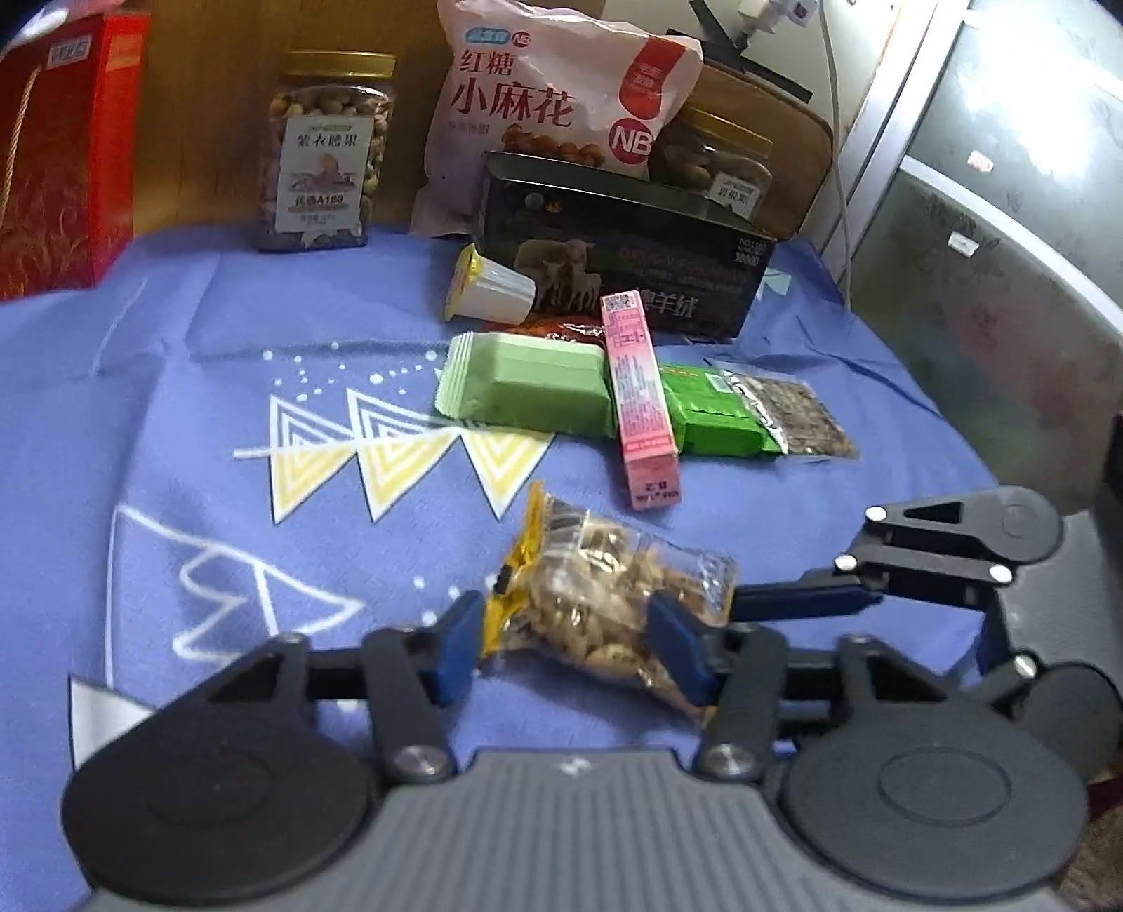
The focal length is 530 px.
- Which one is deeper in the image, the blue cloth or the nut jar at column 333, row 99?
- the nut jar
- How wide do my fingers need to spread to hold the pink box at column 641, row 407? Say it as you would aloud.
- two centimetres
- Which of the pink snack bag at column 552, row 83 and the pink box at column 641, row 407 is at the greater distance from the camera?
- the pink snack bag
